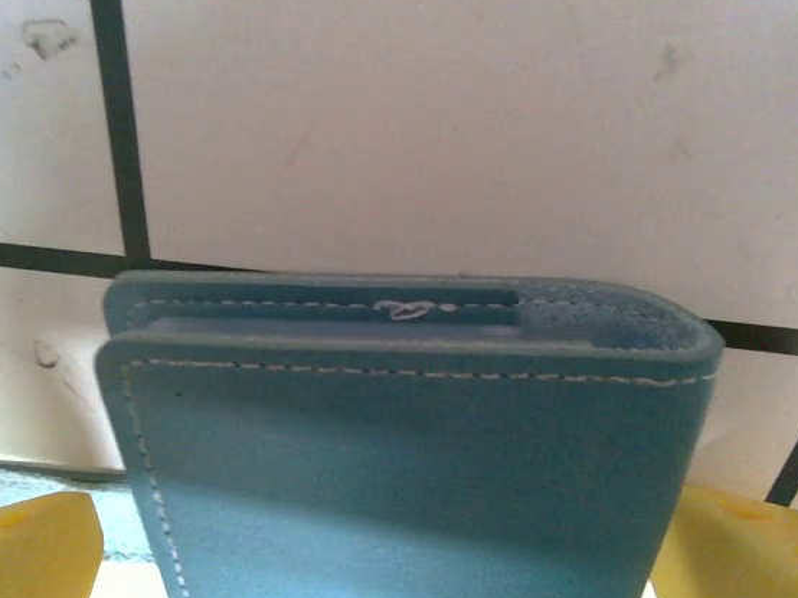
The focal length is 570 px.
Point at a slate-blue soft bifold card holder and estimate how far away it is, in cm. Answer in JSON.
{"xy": [378, 463], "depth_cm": 7.2}
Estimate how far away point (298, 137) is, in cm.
7.0
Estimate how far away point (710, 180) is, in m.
0.067
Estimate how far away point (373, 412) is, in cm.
6.8
